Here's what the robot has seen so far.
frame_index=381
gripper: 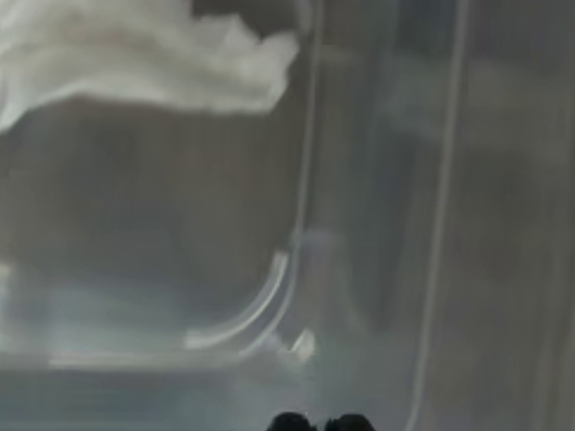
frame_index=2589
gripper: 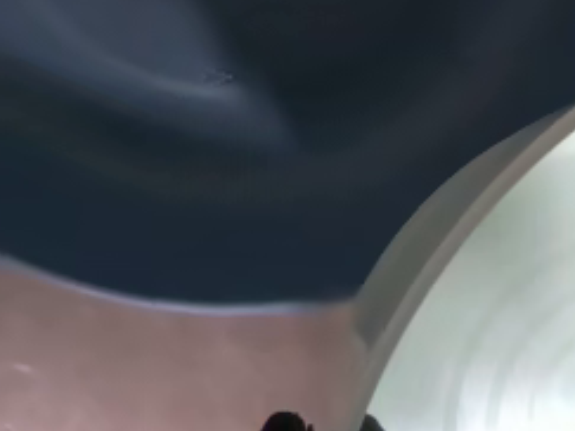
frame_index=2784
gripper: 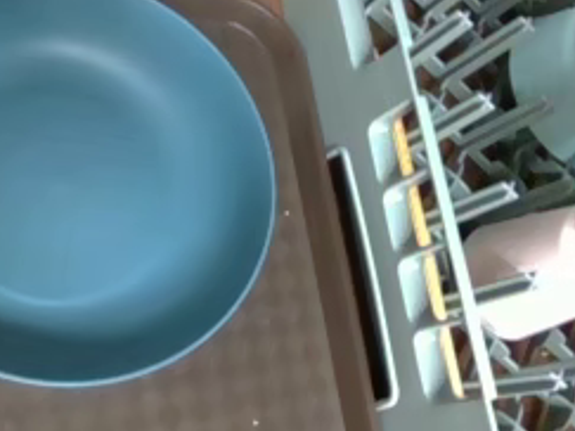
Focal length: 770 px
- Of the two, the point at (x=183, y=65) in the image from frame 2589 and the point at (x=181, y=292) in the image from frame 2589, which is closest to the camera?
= point at (x=181, y=292) in the image from frame 2589
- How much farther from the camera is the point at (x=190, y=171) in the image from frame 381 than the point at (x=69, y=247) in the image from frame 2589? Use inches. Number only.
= 1.6
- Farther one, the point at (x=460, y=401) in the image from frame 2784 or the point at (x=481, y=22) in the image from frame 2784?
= point at (x=481, y=22) in the image from frame 2784
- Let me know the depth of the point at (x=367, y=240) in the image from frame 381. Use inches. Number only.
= 7.7
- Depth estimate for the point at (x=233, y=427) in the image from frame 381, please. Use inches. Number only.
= 7.6
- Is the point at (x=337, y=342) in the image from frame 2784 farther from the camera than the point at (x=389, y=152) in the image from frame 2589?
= yes
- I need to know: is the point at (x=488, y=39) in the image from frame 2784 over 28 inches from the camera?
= no
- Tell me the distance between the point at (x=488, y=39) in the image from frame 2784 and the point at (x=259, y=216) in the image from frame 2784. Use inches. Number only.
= 8.4
